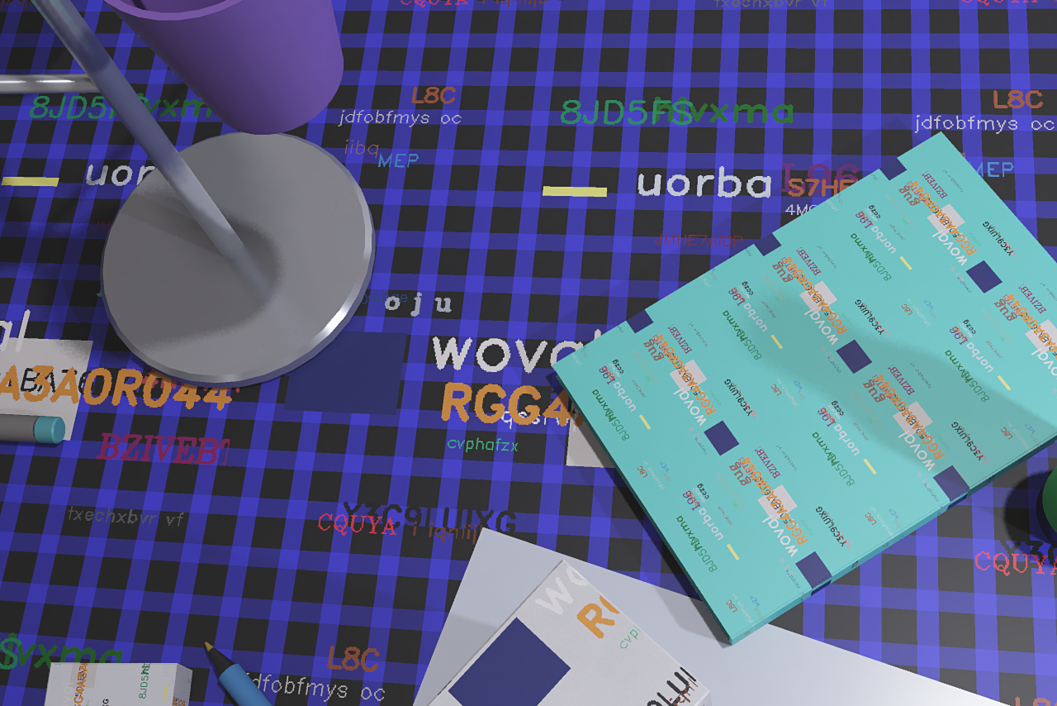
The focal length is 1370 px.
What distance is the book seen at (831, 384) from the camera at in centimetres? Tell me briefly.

67 cm from the camera.

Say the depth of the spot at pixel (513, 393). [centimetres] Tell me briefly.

That's 71 cm.

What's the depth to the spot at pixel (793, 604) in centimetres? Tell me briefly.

It's 64 cm away.

